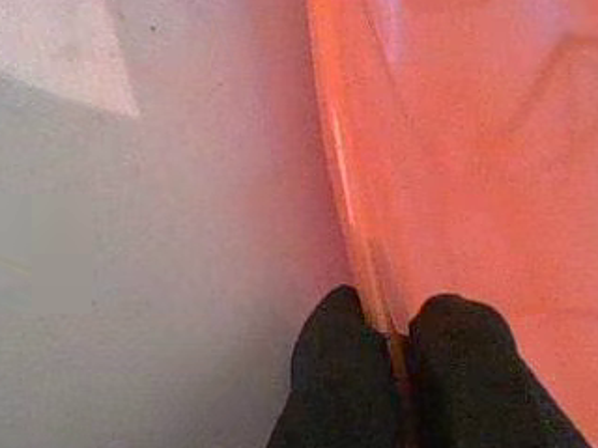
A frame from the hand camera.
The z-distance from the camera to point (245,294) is 0.102 m.
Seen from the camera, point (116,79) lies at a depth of 0.102 m.
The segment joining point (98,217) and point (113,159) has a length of 0.008 m.
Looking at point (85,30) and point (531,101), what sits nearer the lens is point (85,30).
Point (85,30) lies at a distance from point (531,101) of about 0.108 m.
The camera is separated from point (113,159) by 0.097 m.
